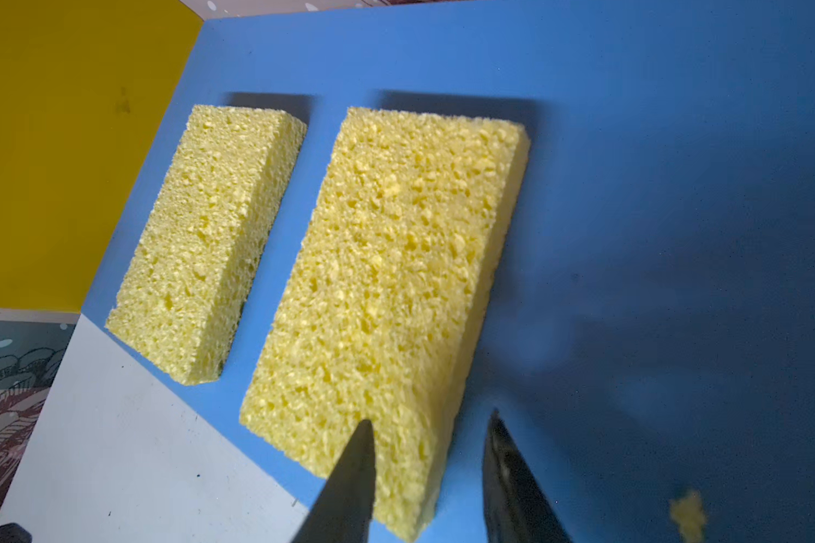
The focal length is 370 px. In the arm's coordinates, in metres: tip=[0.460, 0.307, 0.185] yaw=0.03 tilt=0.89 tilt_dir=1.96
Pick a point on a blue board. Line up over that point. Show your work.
Blue board: pixel (715, 346)
Spot straight below the gripper: (448, 430)
Gap right in the image ≈ 0.071 m
Gap up in the image ≈ 0.021 m
Image right, in the arm's axes = (cos(yaw), sin(yaw)) = (cos(0.03), sin(0.03)) = (1.000, 0.030)
Image up, in the arm's axes = (-sin(yaw), cos(yaw)) = (-0.030, 1.000)
Move = gap right × image right + gap up × image up = 0.071 × (1.000, 0.030) + 0.021 × (-0.030, 1.000) = (0.070, 0.023) m
Target = tip + move = (0.460, 0.307) + (0.070, 0.023) = (0.530, 0.330) m
Distance to move = √(0.070² + 0.023²) = 0.074 m
Lined up before the move (within 0.02 m)? 0.074 ≥ 0.02, so no
